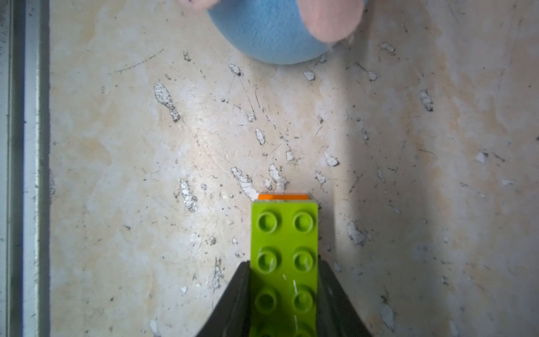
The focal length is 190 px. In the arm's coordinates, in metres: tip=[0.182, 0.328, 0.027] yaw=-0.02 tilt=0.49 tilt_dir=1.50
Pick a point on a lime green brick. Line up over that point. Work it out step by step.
Lime green brick: at (284, 227)
Where the gripper would land: (278, 272)
Gap right in the picture ~ 0.001 m
Gap up in the picture ~ 0.026 m
Picture right, in the arm's axes = (cos(yaw), sin(yaw)) = (cos(-0.02), sin(-0.02)) = (1.000, -0.020)
Picture up, in the arm's axes = (-sin(yaw), cos(yaw)) = (0.020, 1.000)
Move = gap right * picture right + gap up * picture up = 0.001 * (1.000, -0.020) + 0.026 * (0.020, 1.000) = (0.002, 0.026) m
Target = tip + move = (0.182, 0.328) + (0.002, 0.026) = (0.184, 0.354) m
Length of the move = sqrt(0.002**2 + 0.026**2) = 0.026 m
Lined up already (within 0.02 m)? 0.026 >= 0.02, so no
